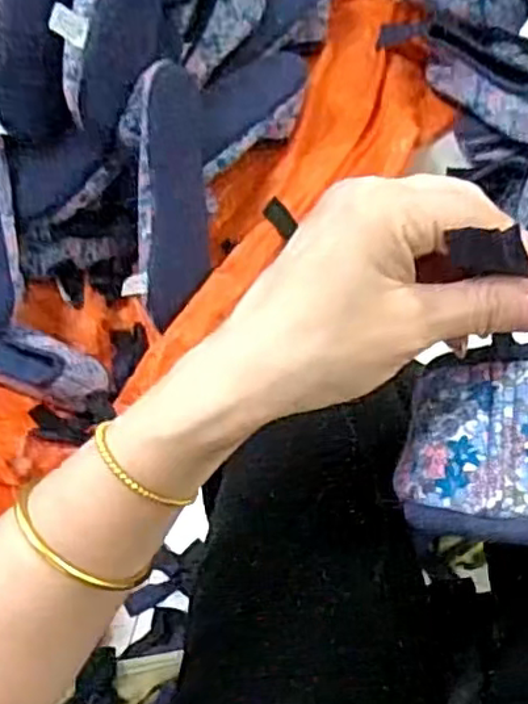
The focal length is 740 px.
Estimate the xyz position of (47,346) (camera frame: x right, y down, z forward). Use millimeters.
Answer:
(-239, 5, 889)

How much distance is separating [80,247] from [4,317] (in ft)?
0.394

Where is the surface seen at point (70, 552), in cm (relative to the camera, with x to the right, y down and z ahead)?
(-7.4, 7.8, 28.1)

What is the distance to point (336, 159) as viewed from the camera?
0.980 metres

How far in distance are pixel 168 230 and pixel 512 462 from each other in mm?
647

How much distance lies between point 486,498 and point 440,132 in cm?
80.9

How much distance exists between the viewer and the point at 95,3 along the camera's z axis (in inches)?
31.37

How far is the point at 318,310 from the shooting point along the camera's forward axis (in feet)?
0.844

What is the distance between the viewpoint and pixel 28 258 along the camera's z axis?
909 millimetres

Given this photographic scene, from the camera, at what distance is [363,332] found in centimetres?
25.8

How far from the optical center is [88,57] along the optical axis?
31.44 inches

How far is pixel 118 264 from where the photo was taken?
3.134 feet

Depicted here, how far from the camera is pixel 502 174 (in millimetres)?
917

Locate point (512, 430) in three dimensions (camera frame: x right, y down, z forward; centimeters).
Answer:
(9.4, 3.0, 27.5)

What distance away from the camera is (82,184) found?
891 millimetres

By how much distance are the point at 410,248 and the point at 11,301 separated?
0.700m

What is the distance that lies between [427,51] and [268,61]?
0.193 meters
